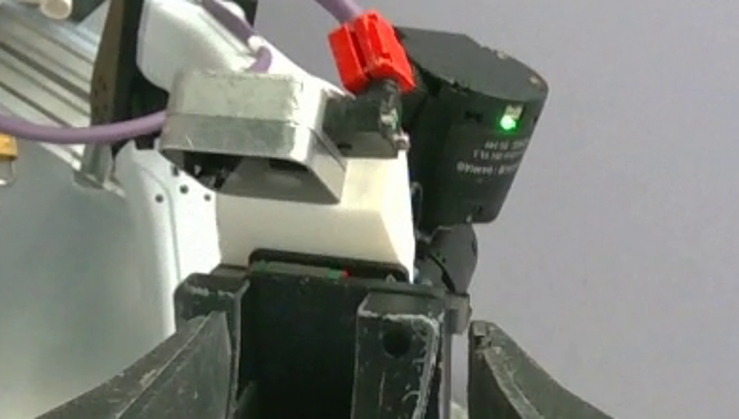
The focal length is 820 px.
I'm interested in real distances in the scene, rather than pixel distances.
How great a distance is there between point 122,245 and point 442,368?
629 millimetres

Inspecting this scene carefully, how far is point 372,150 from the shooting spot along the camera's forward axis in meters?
0.222

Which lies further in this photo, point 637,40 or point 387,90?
point 637,40

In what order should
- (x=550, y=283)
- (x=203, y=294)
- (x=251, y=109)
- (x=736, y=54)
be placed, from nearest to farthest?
(x=251, y=109) → (x=203, y=294) → (x=736, y=54) → (x=550, y=283)

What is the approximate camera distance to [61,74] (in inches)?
36.62

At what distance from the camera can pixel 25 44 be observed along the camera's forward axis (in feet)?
3.092

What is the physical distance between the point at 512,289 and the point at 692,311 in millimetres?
159

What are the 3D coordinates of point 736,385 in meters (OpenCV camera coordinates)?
(0.332, 0.160, 0.735)

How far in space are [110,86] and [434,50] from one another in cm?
31.7

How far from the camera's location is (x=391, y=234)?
0.235 m

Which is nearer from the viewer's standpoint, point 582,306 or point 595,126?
point 595,126

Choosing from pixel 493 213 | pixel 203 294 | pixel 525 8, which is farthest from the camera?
pixel 525 8

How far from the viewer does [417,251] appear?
0.301 metres

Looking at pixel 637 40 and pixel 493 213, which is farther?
pixel 637 40

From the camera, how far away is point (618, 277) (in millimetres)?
721

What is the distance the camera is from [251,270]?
0.786 ft

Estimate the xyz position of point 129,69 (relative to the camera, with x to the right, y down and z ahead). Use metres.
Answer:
(-0.154, -0.090, 0.531)

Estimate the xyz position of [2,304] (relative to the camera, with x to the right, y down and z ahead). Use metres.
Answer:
(-0.315, 0.082, 0.703)

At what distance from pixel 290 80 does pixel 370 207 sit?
0.144ft

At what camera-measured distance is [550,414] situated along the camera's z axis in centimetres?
9.6

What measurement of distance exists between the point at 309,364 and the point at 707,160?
1.611 feet

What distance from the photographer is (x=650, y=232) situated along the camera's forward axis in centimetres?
68.7

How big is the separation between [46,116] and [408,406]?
759 millimetres
